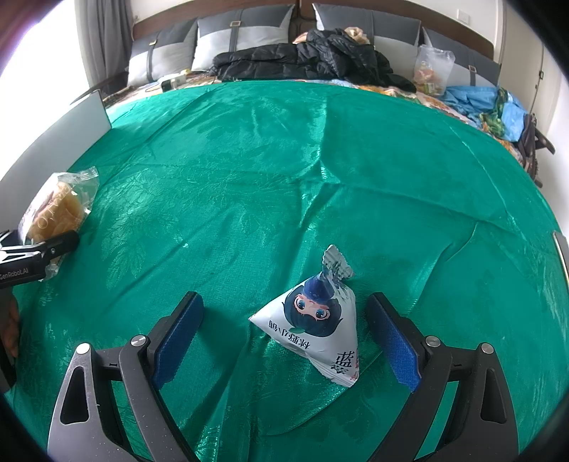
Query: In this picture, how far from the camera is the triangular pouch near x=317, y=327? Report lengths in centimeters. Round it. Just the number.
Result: 9
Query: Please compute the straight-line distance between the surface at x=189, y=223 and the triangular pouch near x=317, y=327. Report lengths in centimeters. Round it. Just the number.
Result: 12
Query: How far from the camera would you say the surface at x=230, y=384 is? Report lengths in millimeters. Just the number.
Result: 91
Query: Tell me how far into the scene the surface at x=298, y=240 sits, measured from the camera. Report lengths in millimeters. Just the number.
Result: 144
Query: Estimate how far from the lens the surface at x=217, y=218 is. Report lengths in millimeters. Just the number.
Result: 157
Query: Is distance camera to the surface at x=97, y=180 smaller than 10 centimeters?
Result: no
